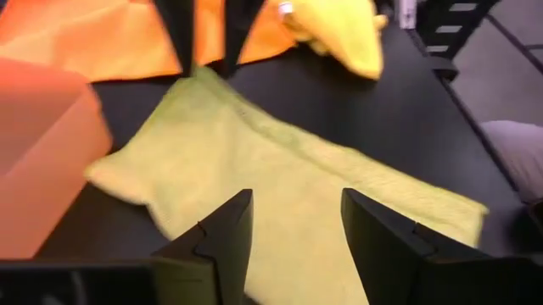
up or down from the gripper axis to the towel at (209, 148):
Down.
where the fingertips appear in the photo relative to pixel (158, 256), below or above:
Above.
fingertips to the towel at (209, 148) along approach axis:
14.3 cm.
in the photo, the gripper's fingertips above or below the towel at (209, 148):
Below.
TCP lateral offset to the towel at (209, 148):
Left: 6.9 cm.
